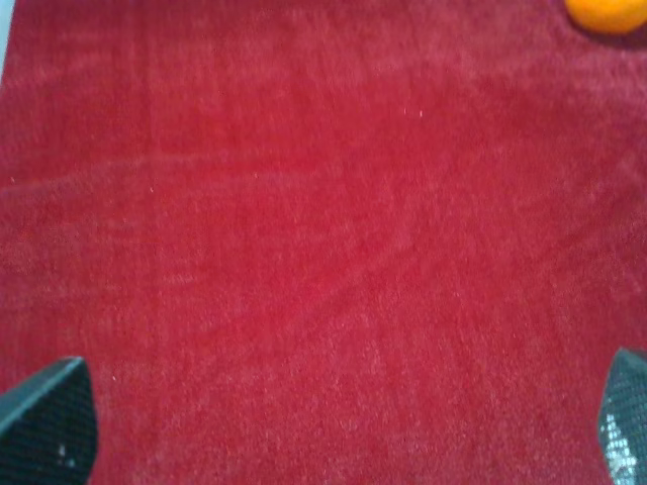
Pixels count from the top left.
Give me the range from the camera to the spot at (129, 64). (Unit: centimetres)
49.1 cm.

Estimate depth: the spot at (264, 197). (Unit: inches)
17.0 in.

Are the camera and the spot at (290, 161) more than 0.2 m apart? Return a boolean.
True

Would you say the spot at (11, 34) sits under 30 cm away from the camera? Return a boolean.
False

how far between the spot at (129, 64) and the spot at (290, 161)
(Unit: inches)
6.3 in.

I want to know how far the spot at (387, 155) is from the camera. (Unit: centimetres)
45.0 cm.

